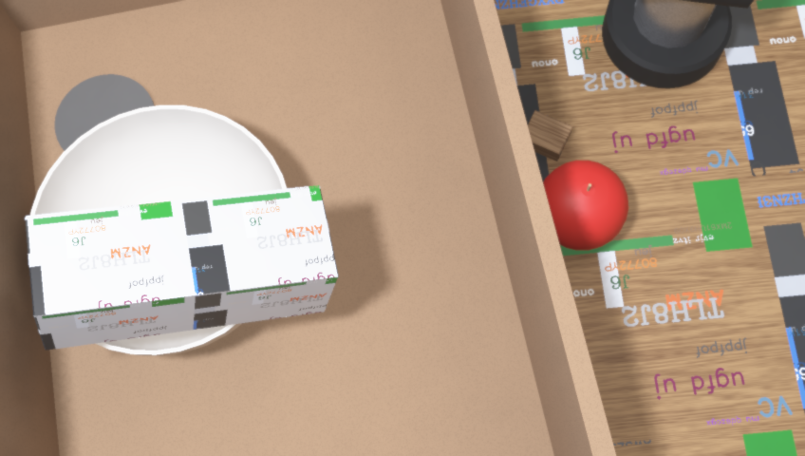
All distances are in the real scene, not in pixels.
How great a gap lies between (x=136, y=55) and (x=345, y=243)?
258mm

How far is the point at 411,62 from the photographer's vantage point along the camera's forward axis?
2.959ft

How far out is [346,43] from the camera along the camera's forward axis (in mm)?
910

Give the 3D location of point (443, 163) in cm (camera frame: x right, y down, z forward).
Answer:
(3.5, -5.4, 86.9)

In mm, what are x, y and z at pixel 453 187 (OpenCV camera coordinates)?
(42, -34, 862)

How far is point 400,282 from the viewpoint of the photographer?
0.836 metres

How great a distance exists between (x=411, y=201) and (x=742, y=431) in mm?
316

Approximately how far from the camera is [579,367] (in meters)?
0.641

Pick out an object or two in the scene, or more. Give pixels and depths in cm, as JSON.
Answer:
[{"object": "box", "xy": [178, 265], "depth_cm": 67.1}]

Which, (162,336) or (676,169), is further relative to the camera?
(676,169)

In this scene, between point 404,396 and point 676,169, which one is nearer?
point 404,396

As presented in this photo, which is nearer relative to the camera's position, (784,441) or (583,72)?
(784,441)

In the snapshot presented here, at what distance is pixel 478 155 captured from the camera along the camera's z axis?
0.871 m

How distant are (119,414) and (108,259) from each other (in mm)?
194

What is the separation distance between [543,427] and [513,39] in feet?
1.114

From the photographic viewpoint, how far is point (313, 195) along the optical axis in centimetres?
71.2

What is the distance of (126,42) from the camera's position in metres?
0.917

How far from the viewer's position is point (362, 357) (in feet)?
2.680
